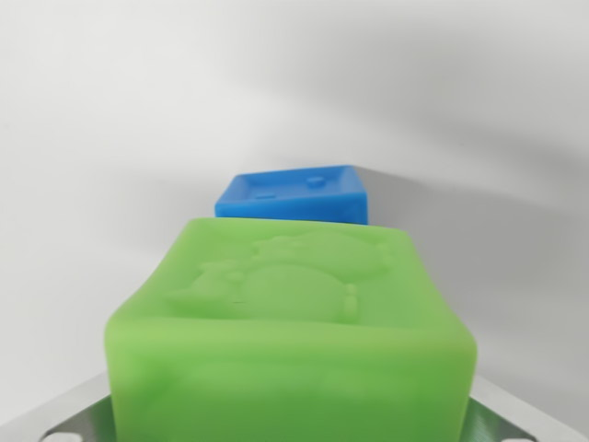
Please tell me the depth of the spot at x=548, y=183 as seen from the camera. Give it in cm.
21.2 cm

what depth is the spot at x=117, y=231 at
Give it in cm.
21.9 cm

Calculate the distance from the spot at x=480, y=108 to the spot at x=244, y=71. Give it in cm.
10.3 cm

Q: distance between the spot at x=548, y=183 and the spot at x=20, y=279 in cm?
25.1 cm

